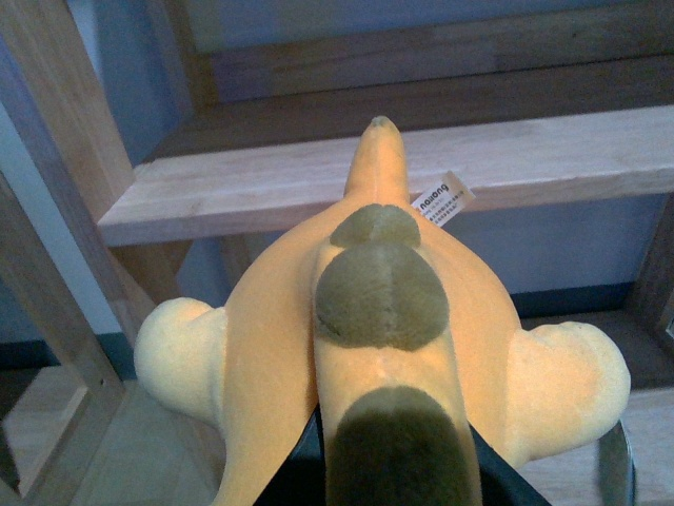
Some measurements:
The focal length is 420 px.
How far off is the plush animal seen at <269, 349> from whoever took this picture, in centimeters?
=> The camera is 12.0 cm from the plush animal seen at <269, 349>.
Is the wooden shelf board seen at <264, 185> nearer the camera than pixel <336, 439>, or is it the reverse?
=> Pixel <336, 439> is nearer the lens.
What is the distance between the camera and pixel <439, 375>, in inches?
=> Somewhere near 2.7 in.
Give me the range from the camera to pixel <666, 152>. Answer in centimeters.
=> It's about 26.1 cm away.
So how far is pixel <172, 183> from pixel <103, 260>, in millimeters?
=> I'd say 69 mm.
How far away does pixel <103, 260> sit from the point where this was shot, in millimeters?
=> I'd estimate 266 mm.
